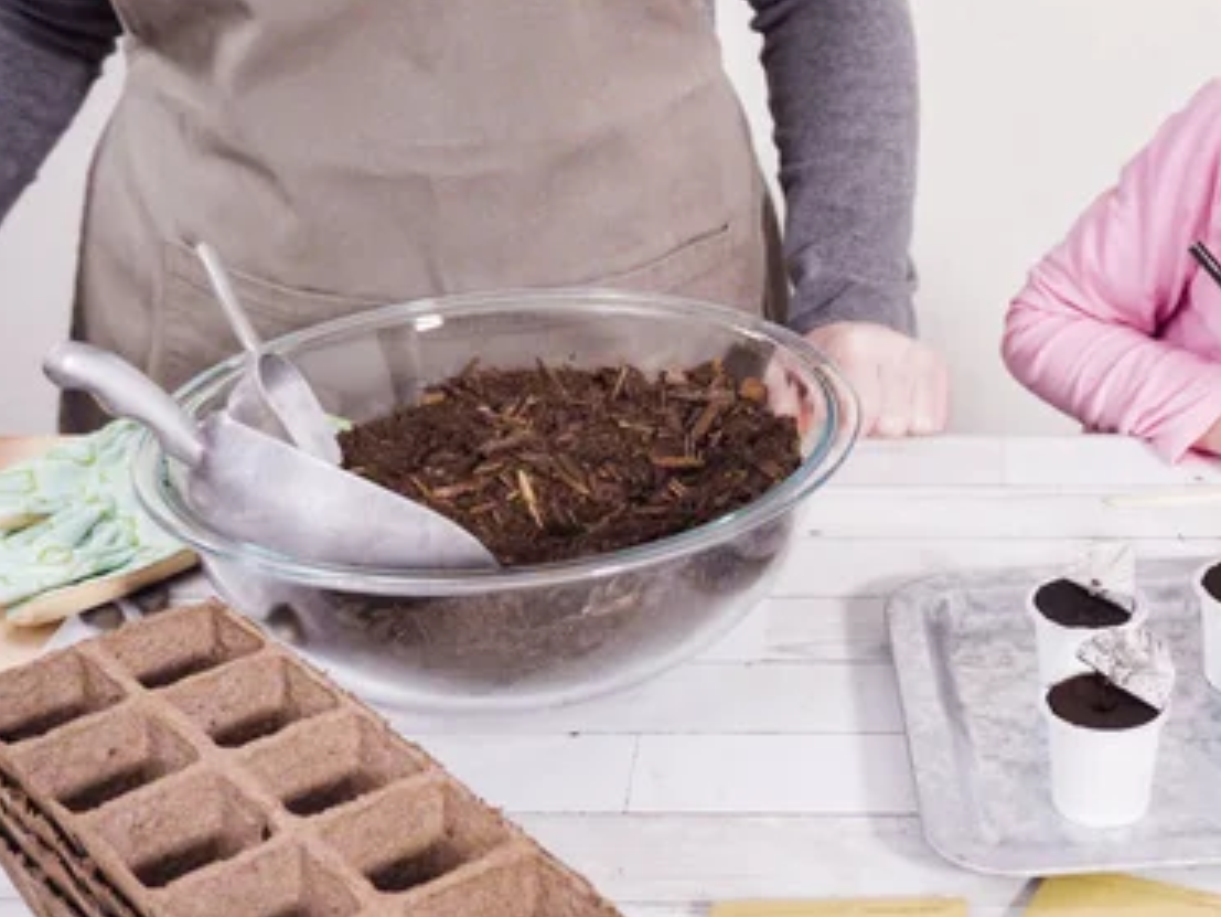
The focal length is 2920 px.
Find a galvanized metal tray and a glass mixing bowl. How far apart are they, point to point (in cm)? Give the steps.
Galvanized metal tray: at (1206, 782), depth ~ 115.4 cm
Glass mixing bowl: at (521, 600), depth ~ 112.0 cm
Gap in the image plane ~ 27.6 cm
Depth gap = 115.4 - 112.0 = 3.4 cm
Total distance = sqrt(gap in the image plane**2 + depth gap**2) = sqrt(27.6**2 + 3.4**2) = 27.8 cm
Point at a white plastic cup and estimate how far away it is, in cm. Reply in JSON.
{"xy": [1103, 769], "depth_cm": 111.4}
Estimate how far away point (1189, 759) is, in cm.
116.9
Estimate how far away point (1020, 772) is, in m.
1.160
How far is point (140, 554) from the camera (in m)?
1.268
